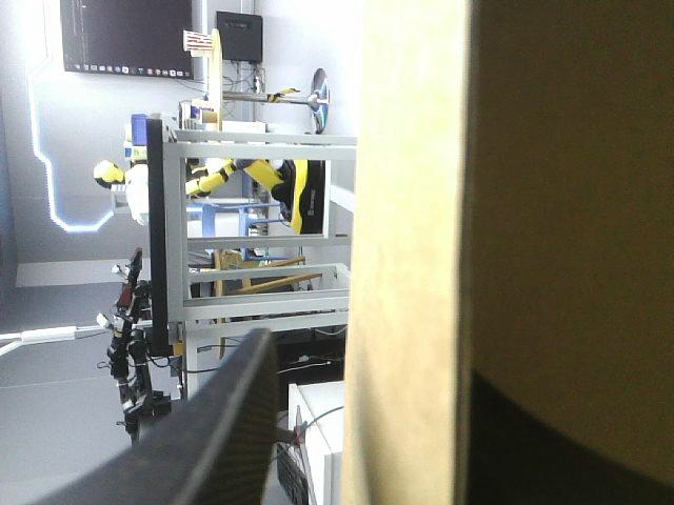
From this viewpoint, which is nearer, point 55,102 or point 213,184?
point 213,184

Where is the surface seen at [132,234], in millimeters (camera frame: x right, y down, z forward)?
(-2402, 91, 6264)

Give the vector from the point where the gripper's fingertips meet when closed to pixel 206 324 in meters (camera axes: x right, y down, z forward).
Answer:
(-0.489, 0.349, 1.900)

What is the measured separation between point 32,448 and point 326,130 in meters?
2.66

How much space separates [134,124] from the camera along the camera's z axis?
2.27m

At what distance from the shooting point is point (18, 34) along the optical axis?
5459mm

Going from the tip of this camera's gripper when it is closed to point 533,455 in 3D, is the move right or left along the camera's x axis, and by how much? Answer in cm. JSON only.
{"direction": "right", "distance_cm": 2.4}

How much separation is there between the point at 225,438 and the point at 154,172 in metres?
1.68

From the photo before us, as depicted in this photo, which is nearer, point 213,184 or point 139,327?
point 139,327

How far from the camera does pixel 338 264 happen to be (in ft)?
10.44

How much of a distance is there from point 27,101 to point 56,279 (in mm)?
1973

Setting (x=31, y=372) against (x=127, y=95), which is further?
(x=127, y=95)

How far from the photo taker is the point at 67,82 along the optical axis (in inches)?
224.30

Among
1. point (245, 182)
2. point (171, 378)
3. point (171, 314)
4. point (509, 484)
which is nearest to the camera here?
point (509, 484)

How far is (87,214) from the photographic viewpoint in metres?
6.06

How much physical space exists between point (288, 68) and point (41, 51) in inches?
113.38

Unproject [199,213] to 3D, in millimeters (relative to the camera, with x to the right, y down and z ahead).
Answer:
(-1334, -135, 5215)

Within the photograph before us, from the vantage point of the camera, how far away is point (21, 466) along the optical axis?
2.92m

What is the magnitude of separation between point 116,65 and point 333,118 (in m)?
3.44

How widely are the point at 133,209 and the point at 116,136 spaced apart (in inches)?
156.09

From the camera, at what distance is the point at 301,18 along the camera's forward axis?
13.648 ft

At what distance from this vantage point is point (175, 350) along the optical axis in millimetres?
2045

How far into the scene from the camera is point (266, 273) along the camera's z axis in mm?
3046

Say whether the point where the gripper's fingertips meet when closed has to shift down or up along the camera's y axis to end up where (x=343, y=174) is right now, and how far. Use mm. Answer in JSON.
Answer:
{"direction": "up", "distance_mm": 351}

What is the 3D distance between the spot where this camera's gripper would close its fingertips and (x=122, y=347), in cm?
208.9

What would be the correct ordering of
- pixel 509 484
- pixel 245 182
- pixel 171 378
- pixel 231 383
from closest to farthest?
pixel 509 484 < pixel 231 383 < pixel 171 378 < pixel 245 182

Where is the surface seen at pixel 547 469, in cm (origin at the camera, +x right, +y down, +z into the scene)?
(2.6, 2.9, 6.4)
